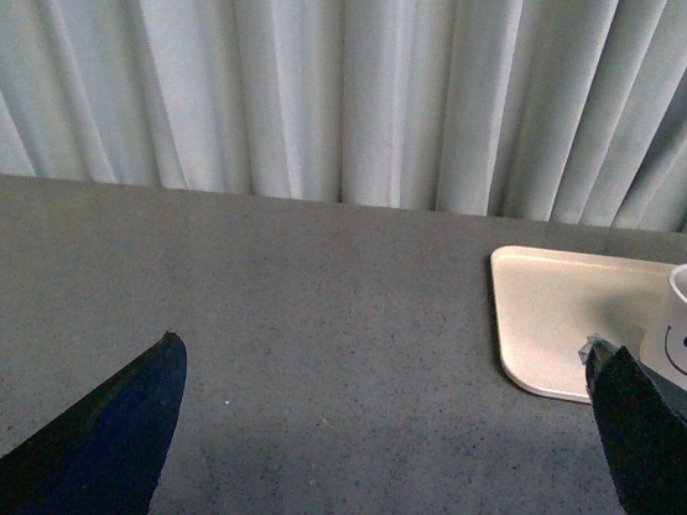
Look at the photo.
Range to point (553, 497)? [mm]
329
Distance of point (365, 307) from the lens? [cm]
50.2
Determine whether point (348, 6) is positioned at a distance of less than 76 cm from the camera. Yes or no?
yes
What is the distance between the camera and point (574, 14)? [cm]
51.7
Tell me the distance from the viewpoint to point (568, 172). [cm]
62.9
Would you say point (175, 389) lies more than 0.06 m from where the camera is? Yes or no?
yes
